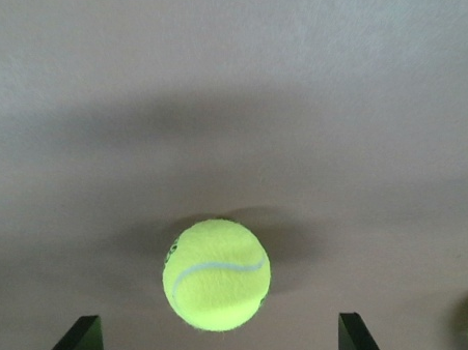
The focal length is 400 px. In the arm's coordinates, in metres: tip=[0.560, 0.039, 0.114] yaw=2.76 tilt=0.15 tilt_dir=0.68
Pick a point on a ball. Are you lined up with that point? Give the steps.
Ball: pixel (216, 278)
Spot straight below the gripper: (238, 240)
Gap right in the picture ≈ -0.011 m
Gap up in the picture ≈ -0.014 m
Picture right, in the arm's axes = (cos(yaw), sin(yaw)) = (cos(2.76), sin(2.76)) = (-0.928, 0.372)
Picture up, in the arm's axes = (-sin(yaw), cos(yaw)) = (-0.372, -0.928)
Move = gap right · picture right + gap up · picture up = -0.011 · (-0.928, 0.372) + (-0.014) · (-0.372, -0.928) = (0.015, 0.009) m
Goal = tip + move = (0.560, 0.039) + (0.015, 0.009) = (0.575, 0.048) m
Length of the move = √(0.015² + 0.009²) = 0.017 m
Lined up (within 0.02 m)? 0.017 < 0.02, so yes
